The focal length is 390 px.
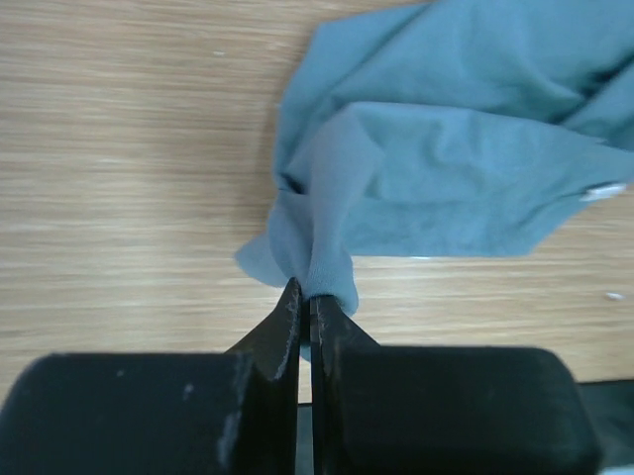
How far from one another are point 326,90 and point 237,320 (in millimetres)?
201

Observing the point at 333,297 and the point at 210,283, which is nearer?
the point at 333,297

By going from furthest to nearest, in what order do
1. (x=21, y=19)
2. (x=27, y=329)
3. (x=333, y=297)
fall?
(x=27, y=329) → (x=21, y=19) → (x=333, y=297)

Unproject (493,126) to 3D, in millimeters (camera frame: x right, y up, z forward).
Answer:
(136, 88, 300)

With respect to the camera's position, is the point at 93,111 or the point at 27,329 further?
the point at 27,329

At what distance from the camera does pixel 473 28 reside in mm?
287

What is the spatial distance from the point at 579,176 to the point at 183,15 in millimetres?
339

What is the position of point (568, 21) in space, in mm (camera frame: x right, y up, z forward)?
(194, 169, 298)

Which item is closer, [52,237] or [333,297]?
[333,297]

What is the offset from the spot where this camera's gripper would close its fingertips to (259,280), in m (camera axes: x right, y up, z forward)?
(-0.046, -0.016, 0.177)

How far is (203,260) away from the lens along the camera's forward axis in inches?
12.54

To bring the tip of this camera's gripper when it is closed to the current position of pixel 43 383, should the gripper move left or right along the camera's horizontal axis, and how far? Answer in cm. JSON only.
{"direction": "left", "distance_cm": 1.9}

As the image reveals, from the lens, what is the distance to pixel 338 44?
28.8 centimetres

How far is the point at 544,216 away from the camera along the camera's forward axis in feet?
1.136

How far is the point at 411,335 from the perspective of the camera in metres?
0.363

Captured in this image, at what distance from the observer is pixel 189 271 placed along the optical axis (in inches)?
12.53

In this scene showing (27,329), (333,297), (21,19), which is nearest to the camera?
(333,297)

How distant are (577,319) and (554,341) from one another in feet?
0.107

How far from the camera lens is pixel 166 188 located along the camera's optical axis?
303 mm

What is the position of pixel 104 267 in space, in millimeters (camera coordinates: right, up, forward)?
(-170, -22, 307)

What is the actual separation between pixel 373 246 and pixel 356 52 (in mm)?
154

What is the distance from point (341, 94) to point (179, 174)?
0.455 feet

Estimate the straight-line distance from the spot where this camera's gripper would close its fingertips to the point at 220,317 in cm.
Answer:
20.3

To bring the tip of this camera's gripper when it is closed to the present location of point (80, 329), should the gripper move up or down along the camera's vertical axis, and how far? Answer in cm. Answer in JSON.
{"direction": "down", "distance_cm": 5.4}

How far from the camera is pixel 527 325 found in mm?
381

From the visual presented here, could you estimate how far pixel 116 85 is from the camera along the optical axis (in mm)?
284

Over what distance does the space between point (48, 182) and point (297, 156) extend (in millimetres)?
188
